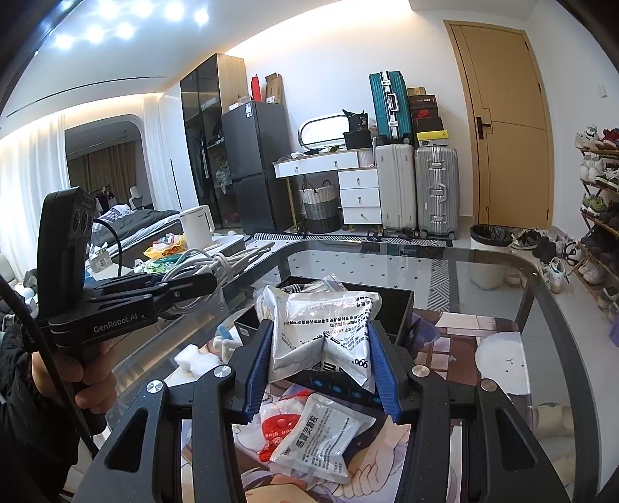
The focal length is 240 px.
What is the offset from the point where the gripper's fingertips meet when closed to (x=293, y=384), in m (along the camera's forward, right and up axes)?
(0.120, -0.033, -0.097)

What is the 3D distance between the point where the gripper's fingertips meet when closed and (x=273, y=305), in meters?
0.032

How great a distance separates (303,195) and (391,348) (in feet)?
7.168

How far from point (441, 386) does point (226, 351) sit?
0.270 metres

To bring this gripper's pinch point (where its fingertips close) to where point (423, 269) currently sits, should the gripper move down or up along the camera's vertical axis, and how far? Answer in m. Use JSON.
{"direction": "up", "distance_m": 0.034}

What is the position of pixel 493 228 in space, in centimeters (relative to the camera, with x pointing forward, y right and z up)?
(105.1, 95.2, 21.7)

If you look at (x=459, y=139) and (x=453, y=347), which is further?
(x=459, y=139)

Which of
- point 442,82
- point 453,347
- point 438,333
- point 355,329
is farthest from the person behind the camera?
point 442,82

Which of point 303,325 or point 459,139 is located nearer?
point 303,325

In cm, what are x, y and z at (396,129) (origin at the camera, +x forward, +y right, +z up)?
(154.9, 58.3, 107.7)

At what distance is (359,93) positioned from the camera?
1.817m

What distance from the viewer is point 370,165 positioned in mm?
1787

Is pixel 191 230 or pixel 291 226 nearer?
pixel 191 230

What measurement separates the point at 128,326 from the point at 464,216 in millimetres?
2456

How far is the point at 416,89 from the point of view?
4.810 ft

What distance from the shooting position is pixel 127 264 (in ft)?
4.007

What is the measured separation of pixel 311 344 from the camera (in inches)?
4.36

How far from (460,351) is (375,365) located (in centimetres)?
22.2

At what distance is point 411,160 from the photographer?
1587 millimetres

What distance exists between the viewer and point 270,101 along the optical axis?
2.140m

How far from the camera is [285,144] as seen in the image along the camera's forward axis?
2.310 m

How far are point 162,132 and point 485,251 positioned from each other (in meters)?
4.044

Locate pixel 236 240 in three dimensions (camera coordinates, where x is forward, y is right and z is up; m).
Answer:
(1.169, -0.438, 0.142)

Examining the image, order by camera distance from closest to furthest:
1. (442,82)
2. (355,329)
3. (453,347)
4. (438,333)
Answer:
1. (355,329)
2. (453,347)
3. (438,333)
4. (442,82)

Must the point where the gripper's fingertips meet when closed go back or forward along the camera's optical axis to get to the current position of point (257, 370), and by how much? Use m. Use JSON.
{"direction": "back", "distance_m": 0.045}

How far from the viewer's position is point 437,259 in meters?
0.512

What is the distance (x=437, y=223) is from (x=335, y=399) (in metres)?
1.780
